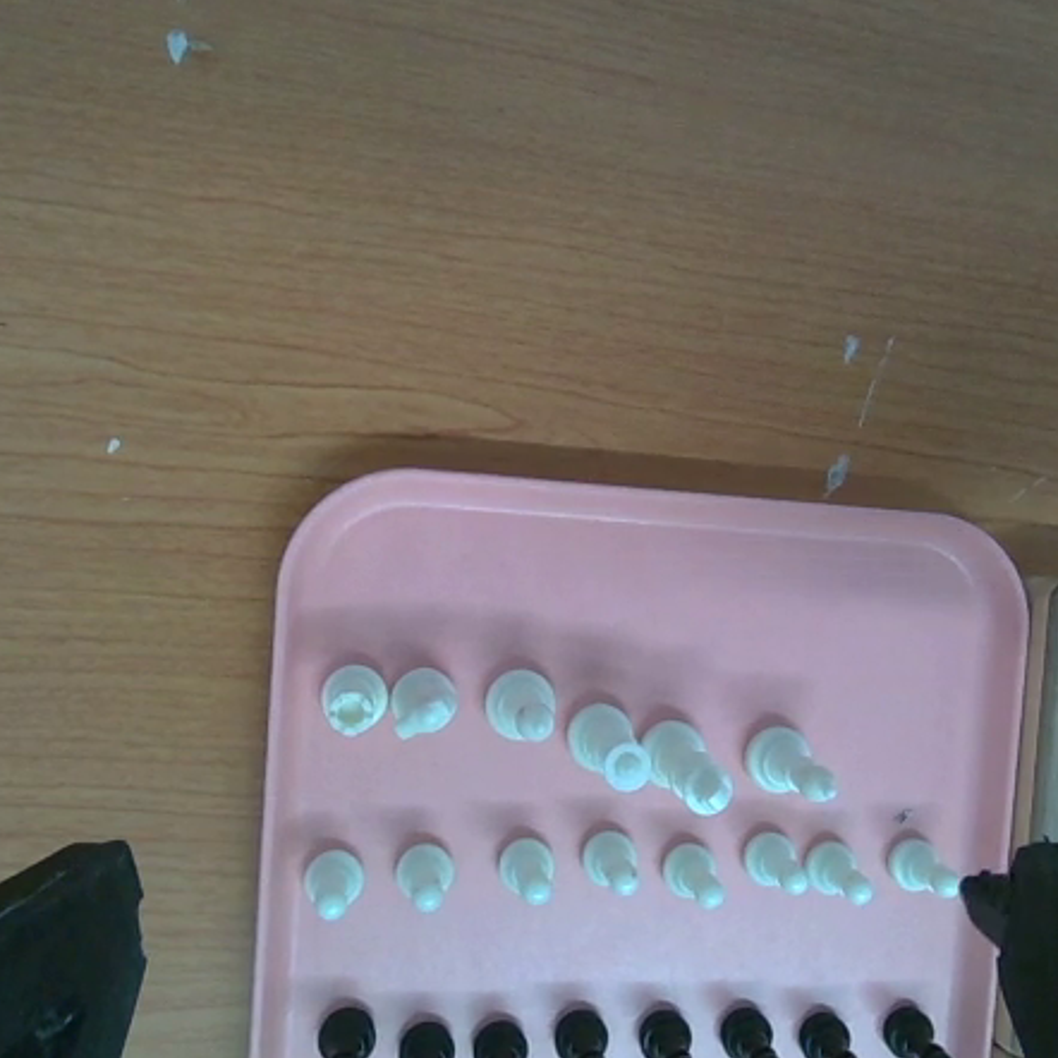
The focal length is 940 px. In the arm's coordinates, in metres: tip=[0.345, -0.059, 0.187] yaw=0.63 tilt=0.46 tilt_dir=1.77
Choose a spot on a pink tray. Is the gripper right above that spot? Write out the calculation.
Pink tray: at (858, 625)
Spot straight below the gripper: (450, 675)
Offset right in the image ≈ 0.123 m
Offset up in the image ≈ 0.011 m
Image right, in the arm's axes = (cos(yaw), sin(yaw)) = (cos(0.63), sin(0.63)) = (0.808, 0.589)
Image up, in the arm's axes = (-sin(yaw), cos(yaw)) = (-0.589, 0.808)
Move = offset right × image right + offset up × image up = 0.123 × (0.808, 0.589) + 0.011 × (-0.589, 0.808) = (0.093, 0.081) m
New position = tip + move = (0.345, -0.059) + (0.093, 0.081) = (0.438, 0.022) m
Length of the move = √(0.093² + 0.081²) = 0.123 m
Lined up (within 0.02 m)? 0.123 ≥ 0.02, so no
